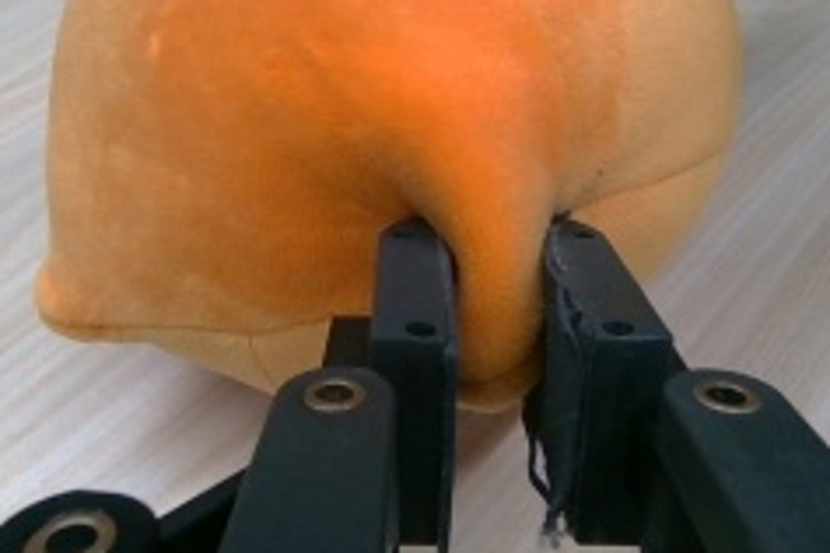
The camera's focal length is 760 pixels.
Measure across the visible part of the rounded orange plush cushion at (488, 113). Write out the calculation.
True size ≈ 10.9 cm
Endpoints: (54, 71), (730, 137)
Apparent size = √((730 − 54)² + (137 − 71)²) = 679 px
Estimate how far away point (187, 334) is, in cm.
13.4
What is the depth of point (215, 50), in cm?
9.5
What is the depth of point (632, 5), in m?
0.115
